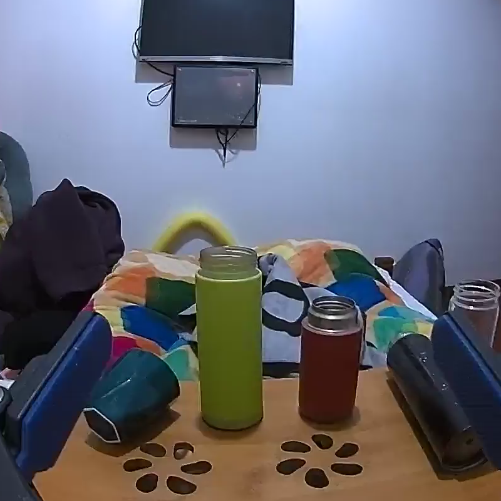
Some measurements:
> From the viewpoint of someone looking back toward the camera, is the dark green cup left of the green bottle at 228,281?
no
> After rotating the picture a whole turn, is the green bottle at 228,281 on the left or right of the dark green cup?
right
